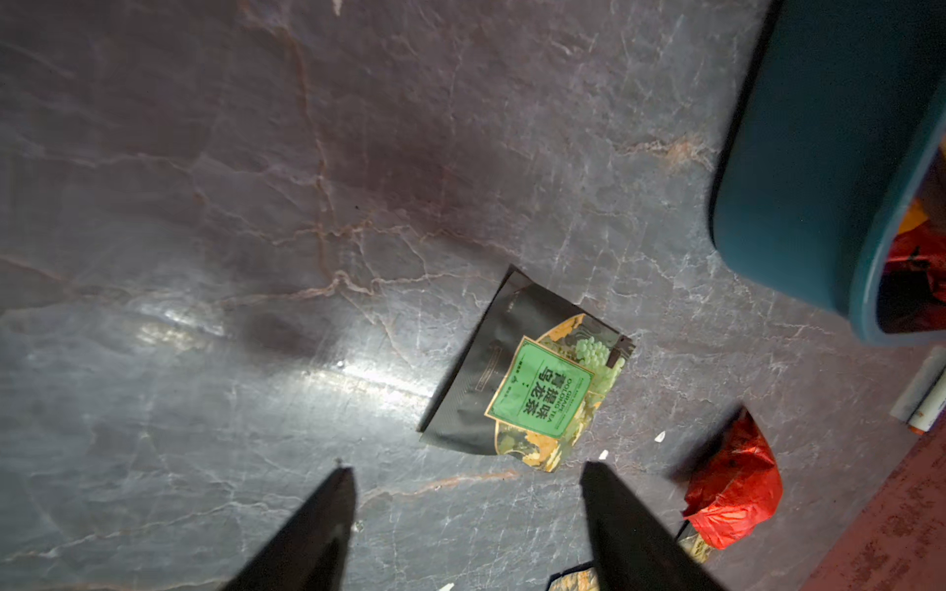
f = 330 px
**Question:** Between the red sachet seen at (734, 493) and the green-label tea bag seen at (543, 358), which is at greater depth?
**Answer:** red sachet

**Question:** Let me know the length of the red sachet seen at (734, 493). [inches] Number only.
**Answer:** 3.0

